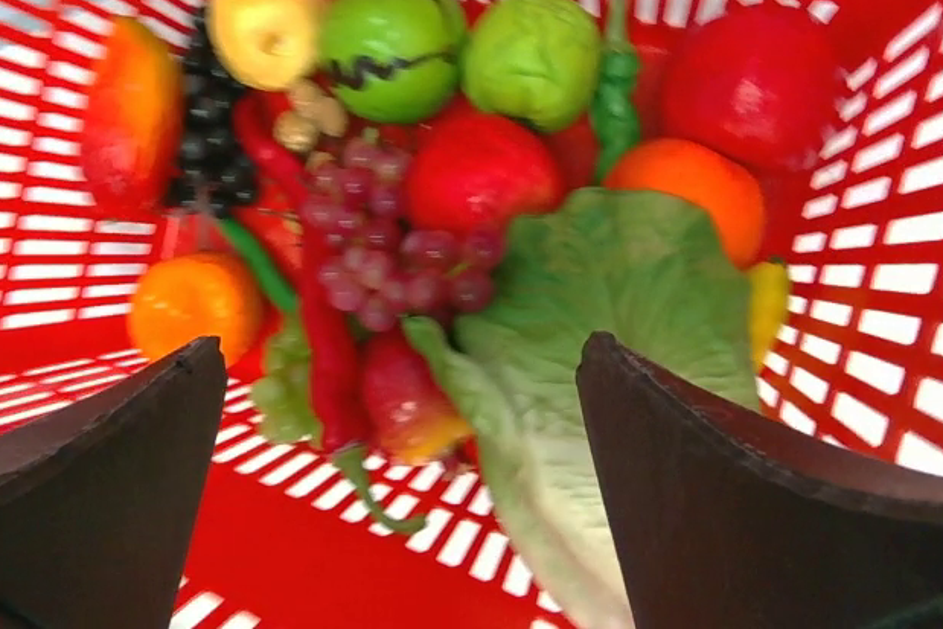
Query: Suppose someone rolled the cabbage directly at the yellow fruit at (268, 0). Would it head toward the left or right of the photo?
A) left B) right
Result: A
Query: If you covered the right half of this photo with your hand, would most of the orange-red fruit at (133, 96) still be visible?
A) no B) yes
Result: B
